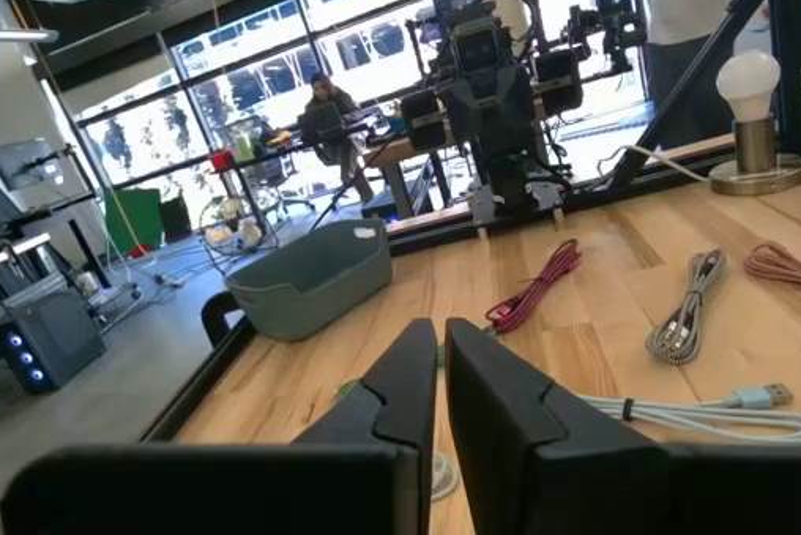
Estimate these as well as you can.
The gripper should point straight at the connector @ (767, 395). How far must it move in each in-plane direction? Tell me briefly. About 21.8 cm to the right and 13.0 cm down.
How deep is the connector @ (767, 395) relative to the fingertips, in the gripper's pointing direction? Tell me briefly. Around 16.6 cm to go.
